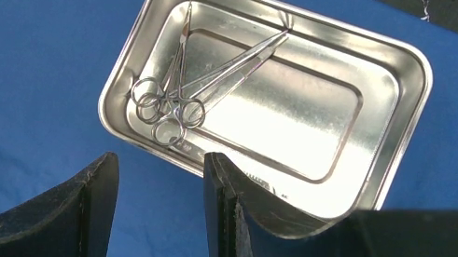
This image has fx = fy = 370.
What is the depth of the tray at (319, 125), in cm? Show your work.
Real size: about 23.8 cm
Edges: (124, 45), (405, 146)
Size in pixels = sqrt((405 - 124)^2 + (146 - 45)^2) = 299 px
Depth = focal length * real size / size in pixels = 370 * 23.8 / 299 = 29.5 cm
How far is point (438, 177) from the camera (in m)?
0.29
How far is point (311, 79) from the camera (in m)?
0.33
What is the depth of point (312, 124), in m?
0.32
